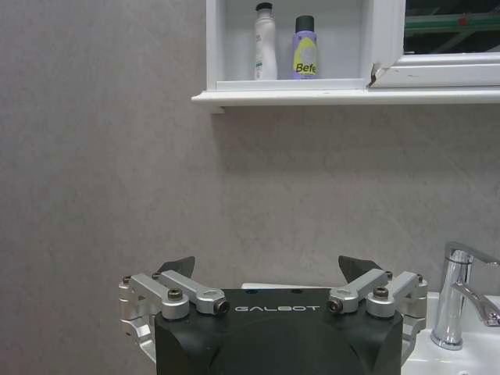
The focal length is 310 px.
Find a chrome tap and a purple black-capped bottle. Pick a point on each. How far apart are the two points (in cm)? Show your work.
Chrome tap: pixel (458, 255), depth ~ 52.0 cm
Purple black-capped bottle: pixel (305, 38), depth ~ 55.0 cm
Offset in the image plane ~ 46.4 cm
Depth offset = 55.0 - 52.0 = 3.0 cm
Straight-line distance = sqrt(offset in the image plane**2 + depth offset**2) = sqrt(46.4**2 + 3.0**2) = 46.5 cm
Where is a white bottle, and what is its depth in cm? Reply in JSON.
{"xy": [266, 66], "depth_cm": 56.7}
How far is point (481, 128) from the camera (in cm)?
58.2
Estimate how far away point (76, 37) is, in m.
0.670
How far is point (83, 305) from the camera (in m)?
0.746
